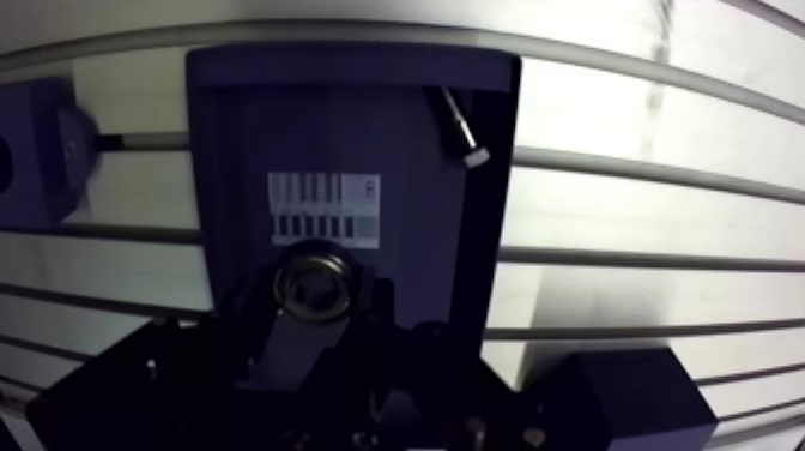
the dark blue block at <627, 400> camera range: 0.214 m
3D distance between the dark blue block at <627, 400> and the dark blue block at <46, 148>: 0.327 m
